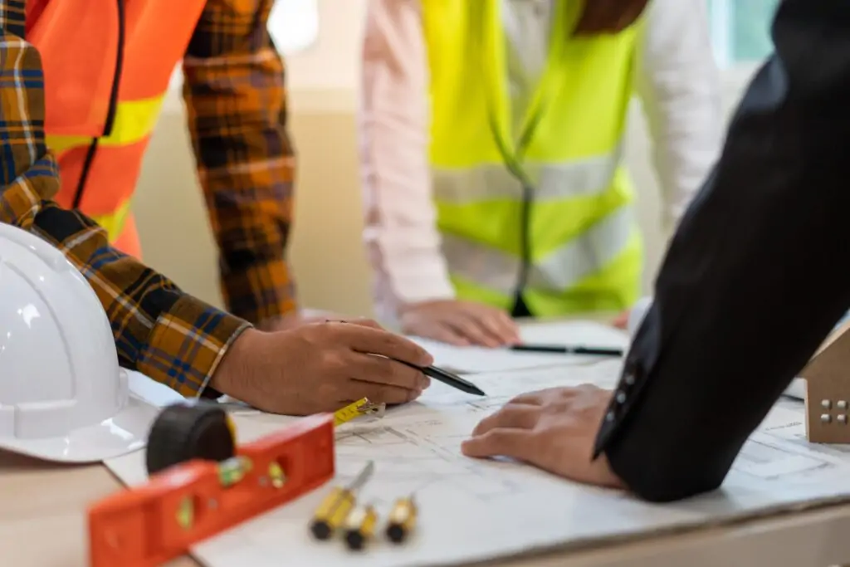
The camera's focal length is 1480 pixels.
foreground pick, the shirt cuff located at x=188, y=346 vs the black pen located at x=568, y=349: The shirt cuff.
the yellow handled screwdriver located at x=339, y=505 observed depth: 3.8 feet.
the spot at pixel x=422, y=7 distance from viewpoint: 7.4 feet.
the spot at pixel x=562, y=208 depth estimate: 7.9 feet.
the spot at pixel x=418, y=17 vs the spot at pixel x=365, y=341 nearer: The spot at pixel x=365, y=341.
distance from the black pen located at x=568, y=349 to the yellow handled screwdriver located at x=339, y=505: 2.4 feet.
